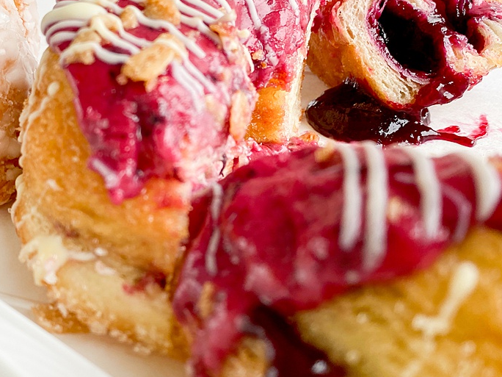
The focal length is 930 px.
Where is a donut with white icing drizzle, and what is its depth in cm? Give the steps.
Position in the image: (196, 35)
Edge pixels: (77, 83), (317, 0)
Apparent span = √((317 − 77)² + (83 − 0)²) = 254 px
Physical span ≈ 5.0 cm
Distance from the camera = focal length × physical span / apparent span = 930 × 5.0 / 254 = 18.3 cm
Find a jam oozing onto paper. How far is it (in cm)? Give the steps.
Position in the image: (372, 120)
Edge pixels: (307, 108), (475, 141)
Apparent span = √((475 − 307)² + (141 − 108)²) = 171 px
Physical span ≈ 4.3 cm
Distance from the camera = focal length × physical span / apparent span = 930 × 4.3 / 171 = 23.4 cm
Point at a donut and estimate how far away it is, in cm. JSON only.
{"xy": [148, 124], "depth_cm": 16.0}
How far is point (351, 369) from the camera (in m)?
0.132
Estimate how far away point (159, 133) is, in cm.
15.9
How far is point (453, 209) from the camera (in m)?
0.127
